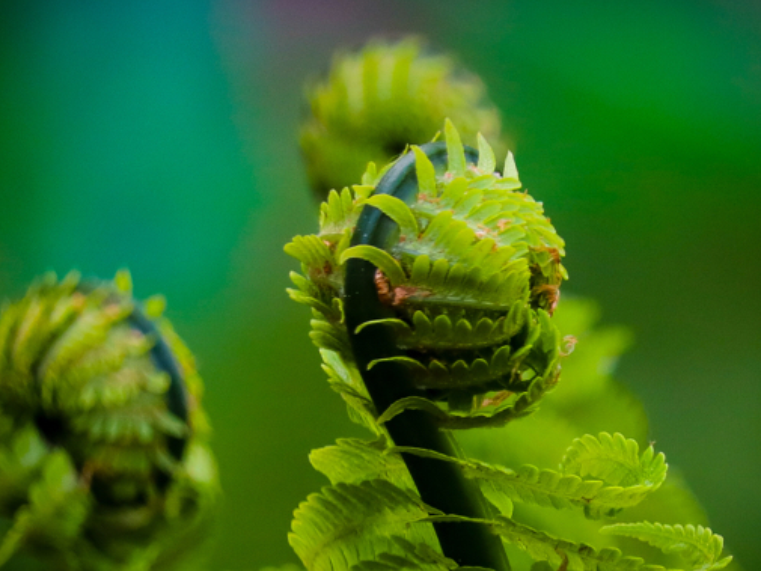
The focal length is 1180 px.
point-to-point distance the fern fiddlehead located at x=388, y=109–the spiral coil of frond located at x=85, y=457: 7.9 cm
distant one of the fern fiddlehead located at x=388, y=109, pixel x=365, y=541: The fern fiddlehead located at x=388, y=109
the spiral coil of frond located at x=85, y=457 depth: 19.4 cm
